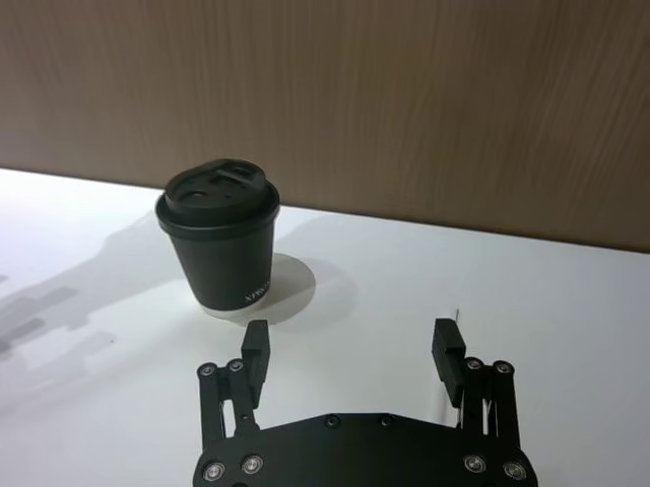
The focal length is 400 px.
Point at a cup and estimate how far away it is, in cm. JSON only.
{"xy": [217, 210], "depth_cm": 25.9}
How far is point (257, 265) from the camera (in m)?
0.30
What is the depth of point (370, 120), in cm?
39.6
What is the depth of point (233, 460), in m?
0.10
